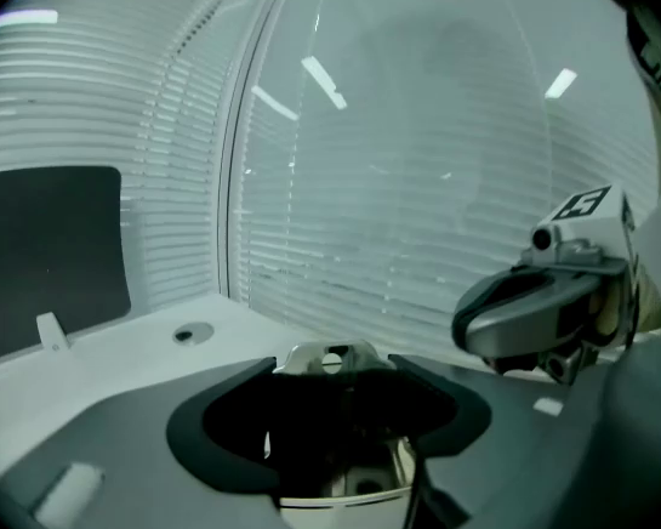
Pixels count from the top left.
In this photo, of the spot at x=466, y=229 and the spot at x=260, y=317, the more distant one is the spot at x=260, y=317.
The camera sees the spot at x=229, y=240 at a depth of 41.1 cm.
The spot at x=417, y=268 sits 23.7 cm from the camera.
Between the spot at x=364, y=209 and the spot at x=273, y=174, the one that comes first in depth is the spot at x=364, y=209.
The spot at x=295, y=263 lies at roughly 33.7 cm from the camera.
